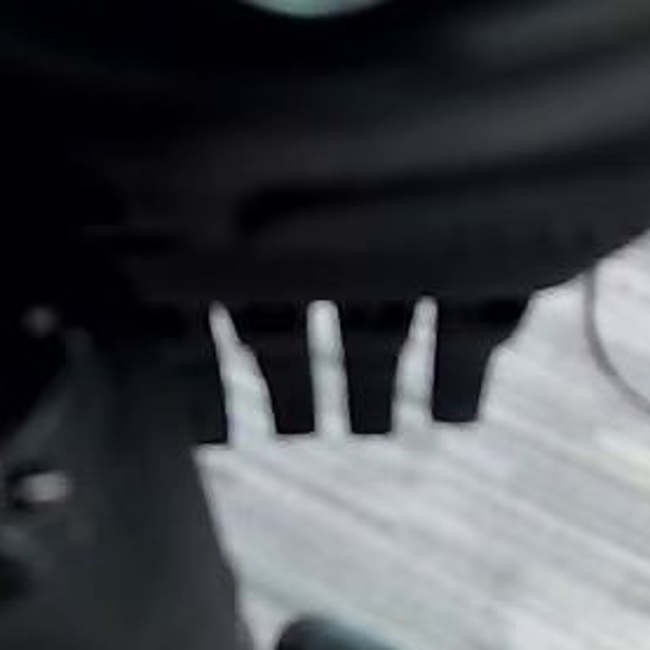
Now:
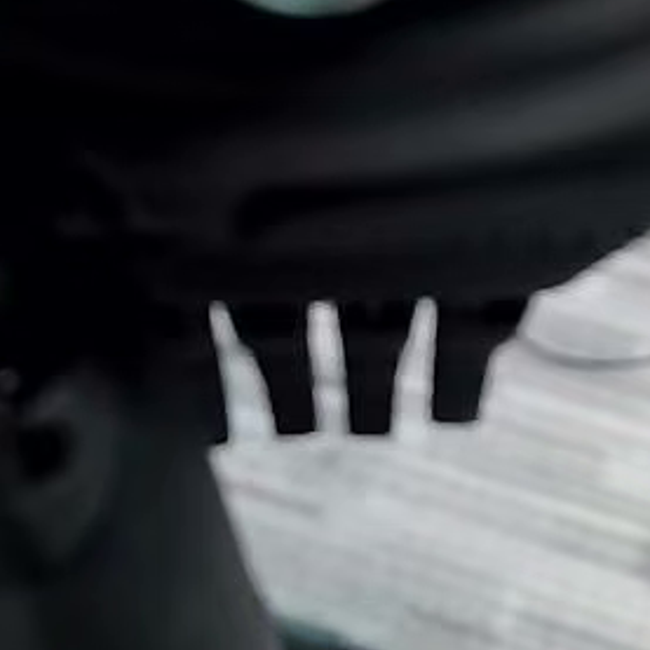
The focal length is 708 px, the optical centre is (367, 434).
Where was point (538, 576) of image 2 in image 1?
[604, 628]
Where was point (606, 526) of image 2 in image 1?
out of view
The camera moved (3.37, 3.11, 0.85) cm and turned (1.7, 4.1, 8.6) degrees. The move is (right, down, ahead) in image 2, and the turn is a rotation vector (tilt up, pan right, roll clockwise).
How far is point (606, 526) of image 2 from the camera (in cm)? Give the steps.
Same point in image 1: out of view, so can't triangulate
Depth ≈ 57.7 cm
